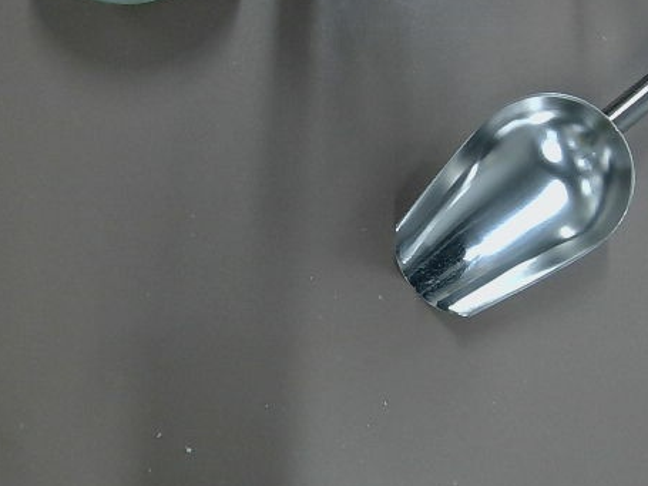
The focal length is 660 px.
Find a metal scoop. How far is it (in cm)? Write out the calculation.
Position in the image: (523, 200)
Opposite edges: (520, 100), (627, 207)
Apparent span = √((627 - 520)² + (207 - 100)²) = 151 px
Actual span ≈ 8.7 cm
Distance from the camera = focal length · actual span / apparent span = 660 · 8.7 / 151 = 38.0 cm
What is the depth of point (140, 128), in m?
0.42
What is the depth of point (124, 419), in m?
0.39
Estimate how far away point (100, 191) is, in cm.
40.8
